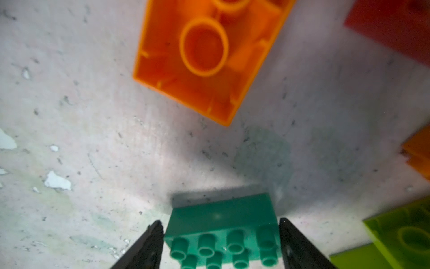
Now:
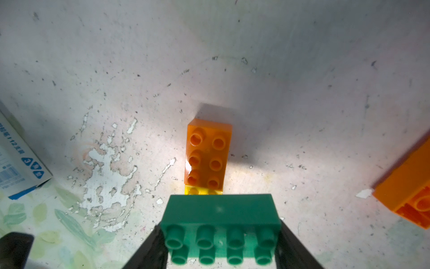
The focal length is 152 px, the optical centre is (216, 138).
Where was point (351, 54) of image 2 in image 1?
out of view
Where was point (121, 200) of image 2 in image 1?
out of view
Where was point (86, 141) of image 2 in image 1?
out of view
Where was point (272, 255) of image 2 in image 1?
on the gripper
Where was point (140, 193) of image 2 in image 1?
out of view
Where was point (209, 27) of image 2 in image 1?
out of view
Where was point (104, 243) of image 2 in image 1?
out of view
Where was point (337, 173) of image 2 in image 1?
[91, 26]
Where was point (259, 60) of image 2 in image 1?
out of view
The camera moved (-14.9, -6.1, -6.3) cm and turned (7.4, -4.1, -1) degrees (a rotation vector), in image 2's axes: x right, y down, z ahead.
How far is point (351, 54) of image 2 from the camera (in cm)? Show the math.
In image 1: out of view, so can't triangulate
Estimated depth ≈ 10.3 cm
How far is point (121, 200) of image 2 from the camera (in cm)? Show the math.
In image 1: out of view, so can't triangulate
Estimated depth ≈ 16.9 cm
